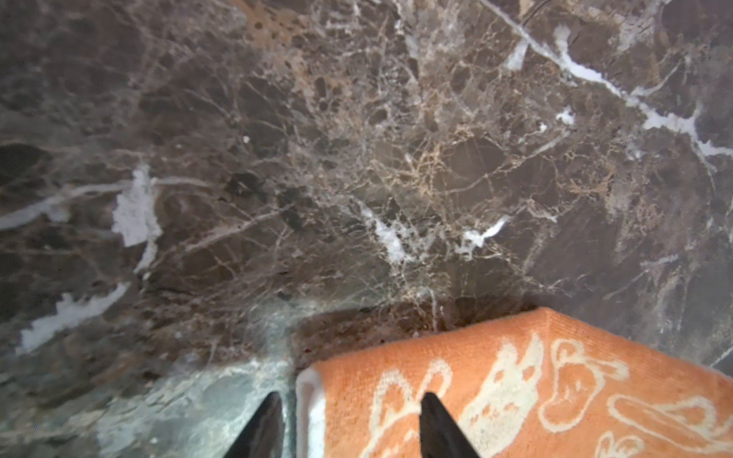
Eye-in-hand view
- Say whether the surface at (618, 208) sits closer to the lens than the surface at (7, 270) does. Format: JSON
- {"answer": false}
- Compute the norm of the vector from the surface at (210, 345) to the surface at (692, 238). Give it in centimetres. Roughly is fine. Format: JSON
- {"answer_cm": 31}
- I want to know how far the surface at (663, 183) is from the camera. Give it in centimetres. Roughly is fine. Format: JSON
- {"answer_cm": 20}
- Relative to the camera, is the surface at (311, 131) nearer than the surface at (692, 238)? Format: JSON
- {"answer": true}
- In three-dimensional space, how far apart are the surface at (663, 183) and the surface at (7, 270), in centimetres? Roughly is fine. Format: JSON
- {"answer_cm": 31}
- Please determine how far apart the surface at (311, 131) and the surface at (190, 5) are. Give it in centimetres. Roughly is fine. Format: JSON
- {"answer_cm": 5}
